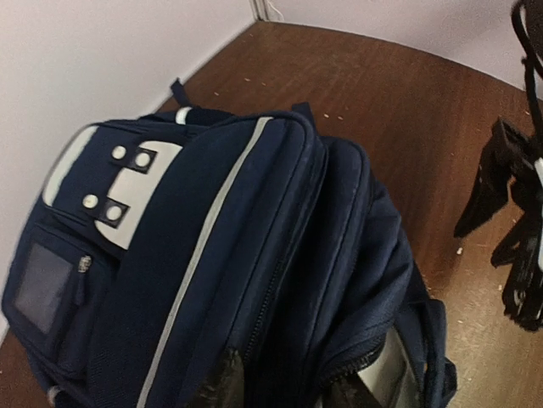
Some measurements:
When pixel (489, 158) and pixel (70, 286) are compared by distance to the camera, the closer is pixel (489, 158).
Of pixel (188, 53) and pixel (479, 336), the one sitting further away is pixel (188, 53).
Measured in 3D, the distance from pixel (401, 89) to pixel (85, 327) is 0.503 m.
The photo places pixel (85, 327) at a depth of 0.195 m.
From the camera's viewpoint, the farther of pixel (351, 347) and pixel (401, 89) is pixel (401, 89).
